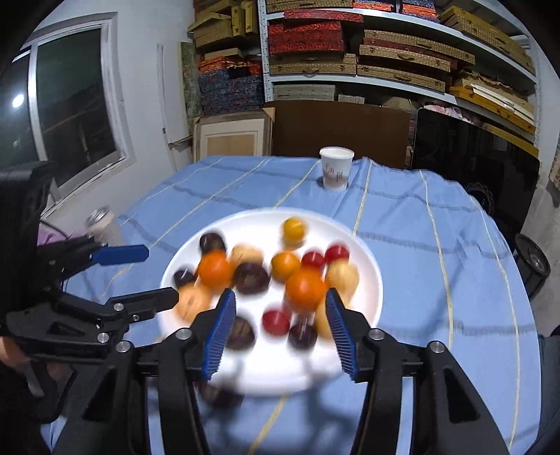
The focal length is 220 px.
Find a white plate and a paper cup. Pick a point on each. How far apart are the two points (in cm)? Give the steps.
White plate: at (271, 368), depth ≈ 17.6 cm
Paper cup: at (335, 158), depth ≈ 40.4 cm
Gap in the image plane ≈ 30.7 cm
Depth gap = 40.4 − 17.6 = 22.8 cm
Distance = √(gap in the image plane² + depth gap²) = √(30.7² + 22.8²) = 38.2 cm
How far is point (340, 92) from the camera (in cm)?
105.8
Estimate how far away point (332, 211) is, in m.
0.40
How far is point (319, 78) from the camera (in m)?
1.00
